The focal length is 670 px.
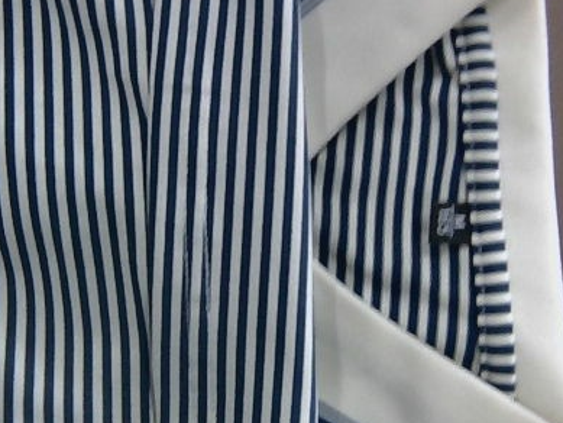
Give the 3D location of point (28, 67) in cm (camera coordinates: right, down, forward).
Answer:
(-8.3, -4.7, 21.8)

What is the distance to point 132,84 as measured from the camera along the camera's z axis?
217 mm

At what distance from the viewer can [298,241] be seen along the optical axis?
0.700ft

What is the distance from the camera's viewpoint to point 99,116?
0.219m

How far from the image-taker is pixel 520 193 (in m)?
0.224

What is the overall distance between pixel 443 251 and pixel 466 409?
0.051 metres

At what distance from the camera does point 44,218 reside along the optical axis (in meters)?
0.213

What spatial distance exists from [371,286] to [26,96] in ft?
0.427

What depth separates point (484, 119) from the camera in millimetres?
222

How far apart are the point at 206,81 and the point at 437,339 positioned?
0.113 metres

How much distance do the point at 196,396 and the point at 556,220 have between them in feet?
0.434

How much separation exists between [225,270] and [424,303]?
6.7 cm

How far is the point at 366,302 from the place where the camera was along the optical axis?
22.6 cm

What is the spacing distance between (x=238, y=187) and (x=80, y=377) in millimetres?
81

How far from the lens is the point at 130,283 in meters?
0.215

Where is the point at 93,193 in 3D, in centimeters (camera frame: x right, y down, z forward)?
(-6.1, -0.6, 21.3)

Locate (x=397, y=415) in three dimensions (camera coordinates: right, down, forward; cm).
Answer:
(3.8, 6.6, 21.8)

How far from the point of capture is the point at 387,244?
224 millimetres
